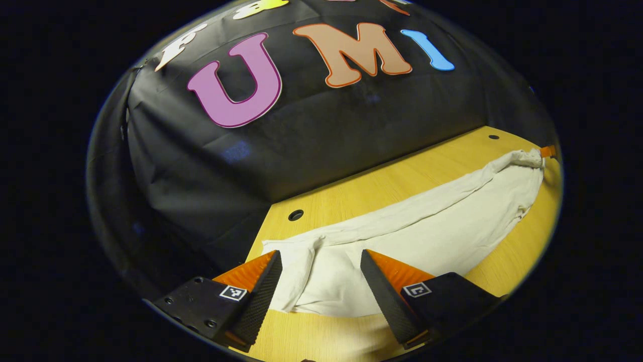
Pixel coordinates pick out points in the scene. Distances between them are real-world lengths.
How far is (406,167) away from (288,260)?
454 mm

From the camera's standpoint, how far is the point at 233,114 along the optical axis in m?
0.38

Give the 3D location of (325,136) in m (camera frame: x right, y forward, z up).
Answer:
(0.014, 0.457, 0.161)

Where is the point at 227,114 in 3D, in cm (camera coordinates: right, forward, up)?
(-27.5, 37.2, 23.2)

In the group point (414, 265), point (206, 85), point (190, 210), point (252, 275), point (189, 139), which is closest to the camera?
point (252, 275)

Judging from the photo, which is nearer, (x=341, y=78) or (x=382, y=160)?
(x=341, y=78)

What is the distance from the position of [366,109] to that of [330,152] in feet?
0.62

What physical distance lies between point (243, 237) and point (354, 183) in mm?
492

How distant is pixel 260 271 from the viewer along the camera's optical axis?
0.10m

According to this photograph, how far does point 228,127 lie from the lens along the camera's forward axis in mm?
398

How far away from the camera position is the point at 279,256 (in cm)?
13.6

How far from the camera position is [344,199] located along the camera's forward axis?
45.5 centimetres

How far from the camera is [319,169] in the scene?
0.53m

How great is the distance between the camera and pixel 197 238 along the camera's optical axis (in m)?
0.46

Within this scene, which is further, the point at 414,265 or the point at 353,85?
the point at 353,85

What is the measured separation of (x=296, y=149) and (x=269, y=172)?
12.7cm

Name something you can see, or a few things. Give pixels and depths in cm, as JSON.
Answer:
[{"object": "white trousers", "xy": [402, 236], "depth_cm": 24.4}, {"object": "wooden worktop", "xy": [351, 196], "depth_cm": 45.6}]

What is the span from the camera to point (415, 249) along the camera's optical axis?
0.669 ft
